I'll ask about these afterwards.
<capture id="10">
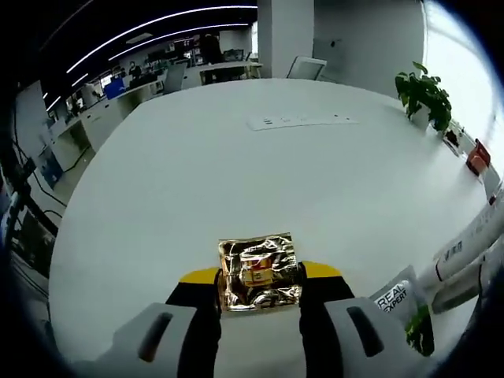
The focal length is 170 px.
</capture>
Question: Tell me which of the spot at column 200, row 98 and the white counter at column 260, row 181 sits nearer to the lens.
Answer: The white counter at column 260, row 181 is in front.

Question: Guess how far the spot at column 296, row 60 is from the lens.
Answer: Somewhere near 735 mm.

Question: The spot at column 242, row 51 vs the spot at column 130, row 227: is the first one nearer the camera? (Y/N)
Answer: N.

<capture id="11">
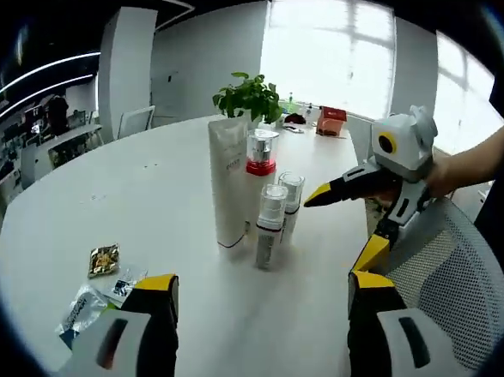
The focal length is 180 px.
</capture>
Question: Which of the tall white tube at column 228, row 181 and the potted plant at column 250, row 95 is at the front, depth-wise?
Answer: I'd say the tall white tube.

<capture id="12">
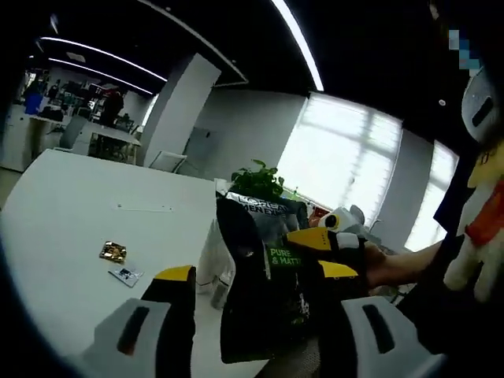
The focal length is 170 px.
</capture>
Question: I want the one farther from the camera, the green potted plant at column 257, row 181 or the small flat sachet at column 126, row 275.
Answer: The green potted plant is the farther one.

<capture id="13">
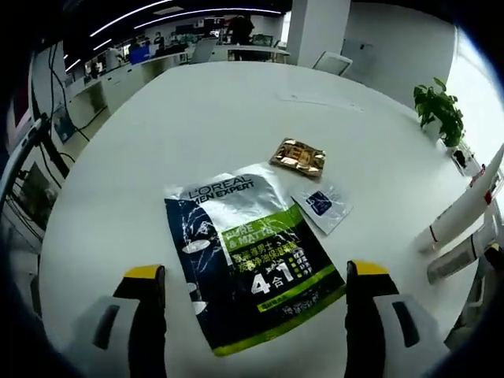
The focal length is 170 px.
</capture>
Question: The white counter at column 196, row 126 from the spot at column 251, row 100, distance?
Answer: Roughly 144 mm.

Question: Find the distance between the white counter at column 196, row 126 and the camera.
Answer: It's roughly 240 mm from the lens.

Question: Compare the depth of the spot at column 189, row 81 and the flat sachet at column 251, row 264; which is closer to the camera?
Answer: The flat sachet at column 251, row 264 is closest.

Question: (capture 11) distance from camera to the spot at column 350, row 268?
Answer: 234 mm, roughly.

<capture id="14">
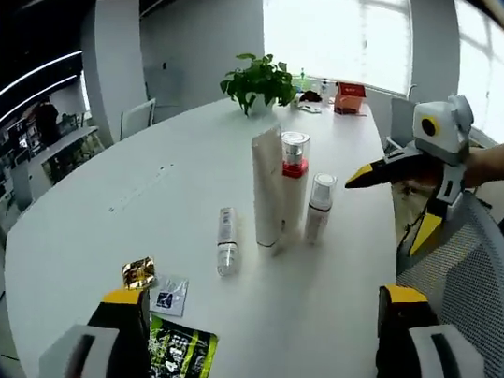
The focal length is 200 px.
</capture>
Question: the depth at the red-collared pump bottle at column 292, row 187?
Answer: Around 253 mm.

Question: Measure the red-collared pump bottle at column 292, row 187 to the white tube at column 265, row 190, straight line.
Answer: roughly 58 mm

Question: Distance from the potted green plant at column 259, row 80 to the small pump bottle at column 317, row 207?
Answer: Around 772 mm, point to point.

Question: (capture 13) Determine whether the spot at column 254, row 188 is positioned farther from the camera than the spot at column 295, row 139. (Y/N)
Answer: N.

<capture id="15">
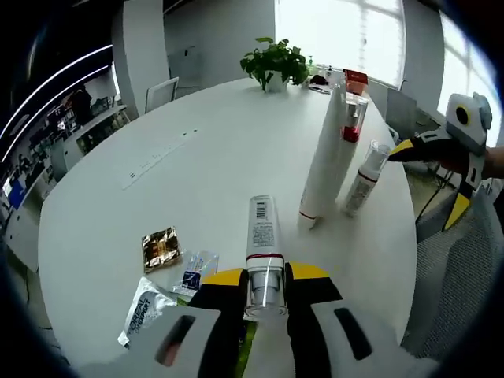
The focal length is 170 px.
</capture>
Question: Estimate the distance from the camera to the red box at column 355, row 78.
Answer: Maybe 785 mm.

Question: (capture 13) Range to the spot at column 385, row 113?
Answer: Somewhere near 441 mm.

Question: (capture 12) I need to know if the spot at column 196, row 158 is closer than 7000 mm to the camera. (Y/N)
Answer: Y.

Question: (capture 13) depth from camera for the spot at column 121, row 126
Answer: 248 mm from the camera.

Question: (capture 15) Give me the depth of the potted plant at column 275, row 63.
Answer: About 636 mm.

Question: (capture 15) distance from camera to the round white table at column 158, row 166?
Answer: Maybe 345 mm.

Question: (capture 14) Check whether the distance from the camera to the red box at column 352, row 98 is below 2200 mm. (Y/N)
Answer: Y.

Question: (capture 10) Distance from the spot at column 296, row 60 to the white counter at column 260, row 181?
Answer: Approximately 924 mm.

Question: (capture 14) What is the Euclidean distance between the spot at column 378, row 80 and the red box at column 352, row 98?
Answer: Best guess: 1268 mm.

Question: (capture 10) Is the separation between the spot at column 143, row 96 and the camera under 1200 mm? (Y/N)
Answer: N.

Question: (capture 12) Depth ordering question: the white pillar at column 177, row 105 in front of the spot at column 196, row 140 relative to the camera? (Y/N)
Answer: Y.

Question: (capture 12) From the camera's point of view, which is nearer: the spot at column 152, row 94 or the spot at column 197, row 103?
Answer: Should be the spot at column 197, row 103.

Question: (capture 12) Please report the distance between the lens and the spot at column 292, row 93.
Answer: Looks like 2726 mm.

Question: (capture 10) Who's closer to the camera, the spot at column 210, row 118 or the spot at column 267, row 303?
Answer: The spot at column 267, row 303 is closer.

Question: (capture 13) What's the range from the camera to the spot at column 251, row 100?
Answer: The depth is 316 mm.

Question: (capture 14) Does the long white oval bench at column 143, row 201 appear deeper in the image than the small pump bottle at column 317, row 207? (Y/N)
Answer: Y.

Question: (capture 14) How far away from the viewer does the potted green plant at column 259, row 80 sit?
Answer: Depth: 811 mm.

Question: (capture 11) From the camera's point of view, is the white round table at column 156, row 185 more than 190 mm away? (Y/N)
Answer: Y.

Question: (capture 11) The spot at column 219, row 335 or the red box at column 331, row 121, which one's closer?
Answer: The spot at column 219, row 335 is closer.

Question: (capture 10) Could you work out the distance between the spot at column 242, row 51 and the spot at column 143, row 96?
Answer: About 2251 mm, straight-line.

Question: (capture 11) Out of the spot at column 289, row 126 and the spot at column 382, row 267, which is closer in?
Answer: The spot at column 382, row 267 is the nearer one.

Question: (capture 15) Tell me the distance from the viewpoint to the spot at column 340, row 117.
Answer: Around 102 mm.

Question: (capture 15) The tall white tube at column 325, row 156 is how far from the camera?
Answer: I'd say 130 mm.

